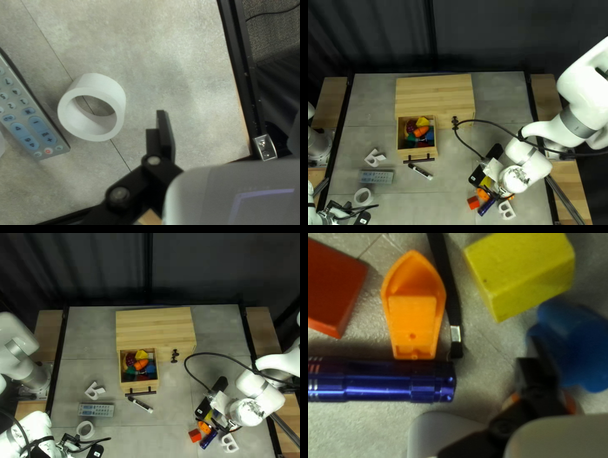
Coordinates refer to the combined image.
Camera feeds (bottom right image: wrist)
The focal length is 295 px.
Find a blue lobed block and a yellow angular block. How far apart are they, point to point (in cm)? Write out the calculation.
Blue lobed block: pixel (585, 344), depth ~ 13.7 cm
Yellow angular block: pixel (524, 262), depth ~ 12.2 cm
Gap in the image plane ~ 4.6 cm
Depth gap = 13.7 - 12.2 = 1.5 cm
Straight-line distance = sqrt(gap in the image plane**2 + depth gap**2) = sqrt(4.6**2 + 1.5**2) = 4.8 cm
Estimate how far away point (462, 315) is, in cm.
16.7
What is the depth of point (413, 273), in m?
0.131
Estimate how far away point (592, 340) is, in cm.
13.6
